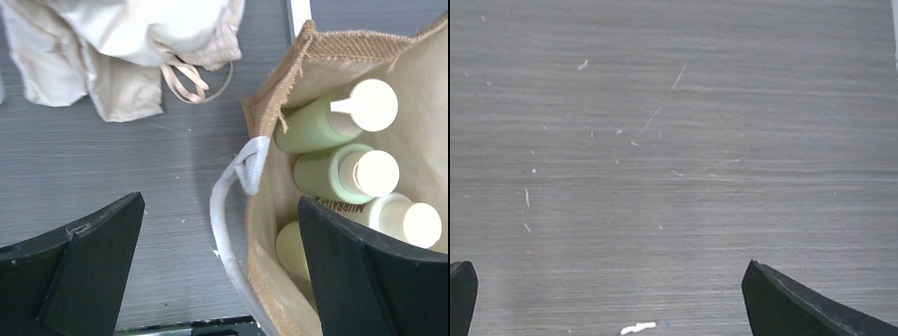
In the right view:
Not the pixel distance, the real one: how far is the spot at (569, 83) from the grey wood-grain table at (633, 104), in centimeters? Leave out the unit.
6.3

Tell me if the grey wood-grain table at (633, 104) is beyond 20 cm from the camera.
yes

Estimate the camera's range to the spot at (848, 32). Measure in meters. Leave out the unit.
0.528

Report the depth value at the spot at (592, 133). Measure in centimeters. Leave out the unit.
43.0

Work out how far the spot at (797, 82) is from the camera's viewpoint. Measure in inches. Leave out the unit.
19.6

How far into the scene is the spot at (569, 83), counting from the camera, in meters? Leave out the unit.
0.436

